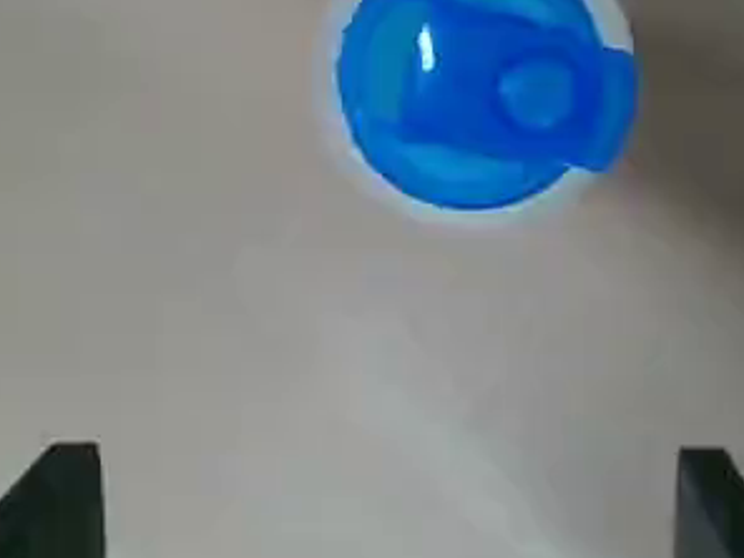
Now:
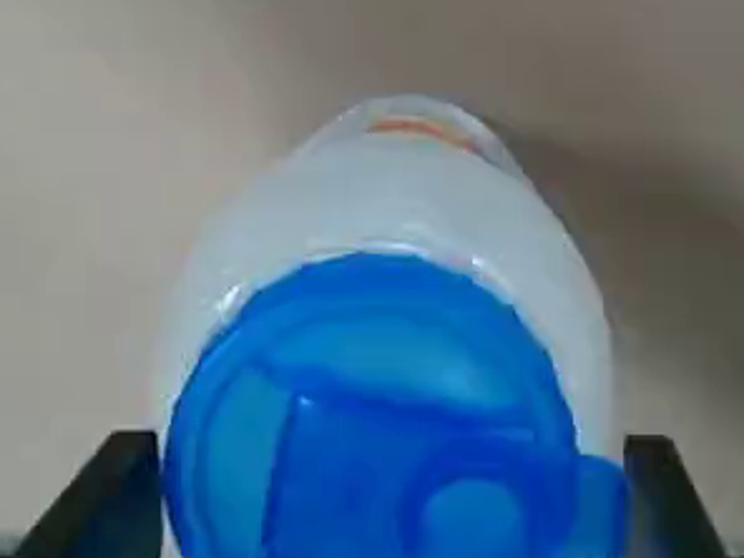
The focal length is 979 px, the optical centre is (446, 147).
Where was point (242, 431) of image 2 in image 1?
[392, 31]
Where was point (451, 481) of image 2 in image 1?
[525, 57]
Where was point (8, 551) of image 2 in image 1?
on the gripper
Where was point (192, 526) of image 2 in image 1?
[357, 95]
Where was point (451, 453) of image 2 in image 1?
[525, 40]
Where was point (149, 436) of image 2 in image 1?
on the gripper
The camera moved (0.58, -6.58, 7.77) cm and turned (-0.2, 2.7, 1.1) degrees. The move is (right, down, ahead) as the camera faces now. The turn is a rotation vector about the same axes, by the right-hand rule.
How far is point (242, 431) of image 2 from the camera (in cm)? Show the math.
In image 1: (392, 31)
Lens distortion: small
With the camera's turn undone = (392, 31) rotated by (0.2, -2.7, -1.1) degrees = (343, 29)
Disparity in y = 29 - 431 = -402 px
Pixels from centre = 29 - 147 = -118 px
Depth = (focal length · move down - pixels from centre · move ahead) / disparity = (979 · (-6.58) - (-118) · 7.77) / (-402) = (-6441.82 - (-916.86)) / (-402) = -5524.96 / (-402) = 13.7 cm
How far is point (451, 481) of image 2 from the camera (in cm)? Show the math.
In image 1: (525, 57)
Lens distortion: small
With the camera's turn undone = (525, 57) rotated by (0.2, -2.7, -1.1) degrees = (477, 53)
Disparity in y = 53 - 481 = -428 px
Pixels from centre = 53 - 147 = -94 px
Depth = (focal length · move down - pixels from centre · move ahead) / disparity = (979 · (-6.58) - (-94) · 7.77) / (-428) = (-6441.82 - (-730.38)) / (-428) = -5711.44 / (-428) = 13.3 cm
